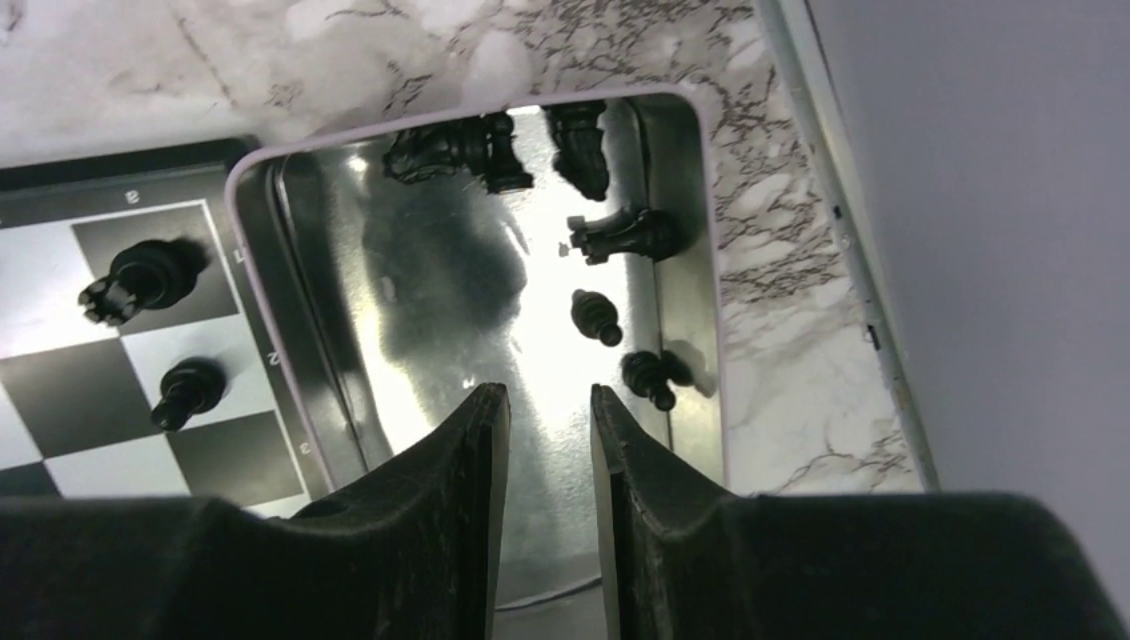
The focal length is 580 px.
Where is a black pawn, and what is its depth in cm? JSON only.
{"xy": [193, 383], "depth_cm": 16.3}
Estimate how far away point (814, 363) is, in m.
0.241
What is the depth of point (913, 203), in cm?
24.8
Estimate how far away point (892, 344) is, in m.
0.313
